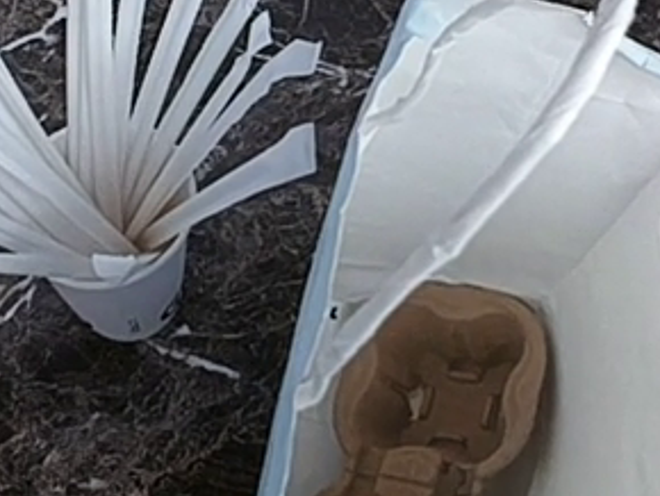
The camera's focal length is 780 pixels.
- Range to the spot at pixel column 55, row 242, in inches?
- About 12.8 inches
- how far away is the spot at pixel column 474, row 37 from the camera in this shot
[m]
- About 0.241 meters
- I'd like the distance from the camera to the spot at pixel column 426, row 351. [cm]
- About 42.8 centimeters
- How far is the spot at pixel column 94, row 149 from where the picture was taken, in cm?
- About 35.7 centimeters
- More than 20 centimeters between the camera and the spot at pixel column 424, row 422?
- Yes
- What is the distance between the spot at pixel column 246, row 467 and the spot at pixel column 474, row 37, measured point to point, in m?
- About 0.265 meters
